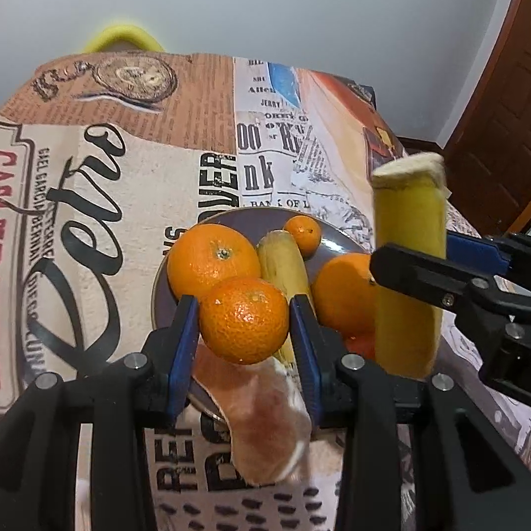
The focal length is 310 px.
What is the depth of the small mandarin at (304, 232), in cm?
25.6
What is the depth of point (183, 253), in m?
0.187
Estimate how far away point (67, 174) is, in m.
0.253
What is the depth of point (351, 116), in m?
0.444
